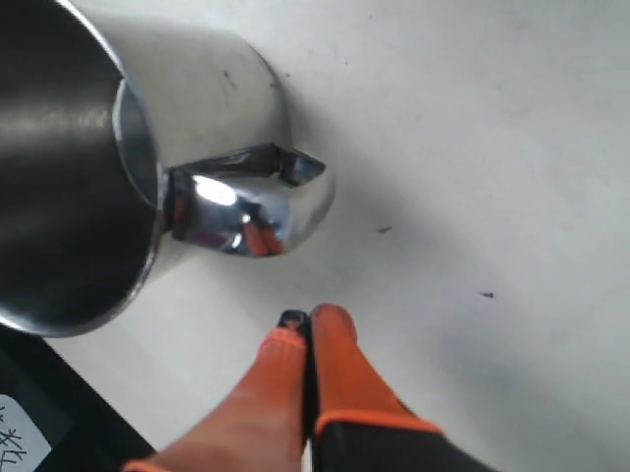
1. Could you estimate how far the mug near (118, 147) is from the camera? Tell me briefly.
The mug near (118, 147) sits about 19.1 centimetres away.
